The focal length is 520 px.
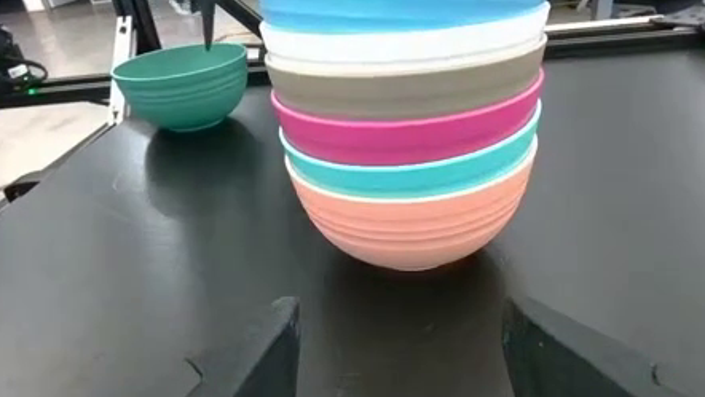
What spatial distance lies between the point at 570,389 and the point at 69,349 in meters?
0.293

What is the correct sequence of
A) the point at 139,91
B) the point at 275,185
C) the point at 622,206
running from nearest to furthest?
the point at 622,206
the point at 275,185
the point at 139,91

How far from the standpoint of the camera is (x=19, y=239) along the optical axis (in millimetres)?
401

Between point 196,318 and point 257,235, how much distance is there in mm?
86

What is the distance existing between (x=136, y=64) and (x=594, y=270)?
0.506 m

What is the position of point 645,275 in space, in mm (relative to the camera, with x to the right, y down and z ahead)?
(164, 43, 288)

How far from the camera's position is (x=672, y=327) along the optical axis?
253 millimetres

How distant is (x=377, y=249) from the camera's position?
262mm

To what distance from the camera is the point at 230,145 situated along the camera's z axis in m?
0.517

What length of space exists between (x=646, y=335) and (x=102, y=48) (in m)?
3.694

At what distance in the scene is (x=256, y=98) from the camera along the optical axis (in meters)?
0.634

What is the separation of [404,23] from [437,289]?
0.158 m

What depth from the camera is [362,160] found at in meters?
0.235

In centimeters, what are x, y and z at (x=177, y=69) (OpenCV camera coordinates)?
(-20.1, -14.8, 60.0)

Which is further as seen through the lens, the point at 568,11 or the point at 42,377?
the point at 568,11

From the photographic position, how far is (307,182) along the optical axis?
0.265m

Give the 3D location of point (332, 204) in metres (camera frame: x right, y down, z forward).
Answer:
(-0.010, 0.003, 0.257)

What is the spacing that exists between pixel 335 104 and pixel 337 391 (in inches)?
5.28

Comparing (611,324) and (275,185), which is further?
(275,185)

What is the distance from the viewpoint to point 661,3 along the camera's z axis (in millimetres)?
2348

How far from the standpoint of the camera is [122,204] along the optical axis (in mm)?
436

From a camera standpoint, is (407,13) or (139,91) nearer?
(407,13)

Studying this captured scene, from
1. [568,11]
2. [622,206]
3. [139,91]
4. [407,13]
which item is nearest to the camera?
[407,13]
